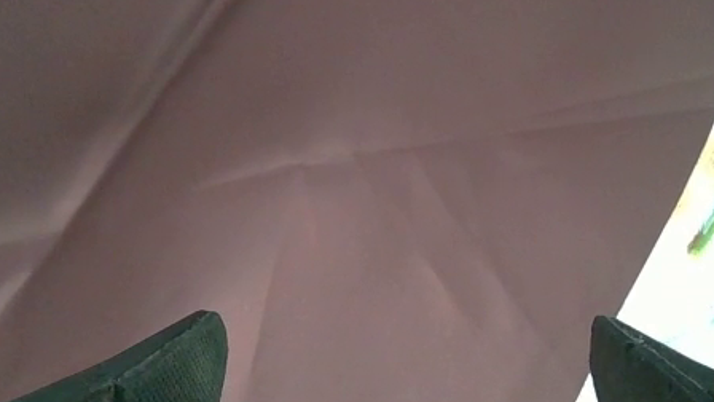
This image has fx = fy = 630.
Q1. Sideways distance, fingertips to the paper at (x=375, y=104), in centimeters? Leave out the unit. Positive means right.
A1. -1.4

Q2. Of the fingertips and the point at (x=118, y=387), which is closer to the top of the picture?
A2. the fingertips

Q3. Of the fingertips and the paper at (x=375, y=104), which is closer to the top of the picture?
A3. the paper at (x=375, y=104)

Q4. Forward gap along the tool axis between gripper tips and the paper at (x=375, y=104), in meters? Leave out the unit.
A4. 0.135

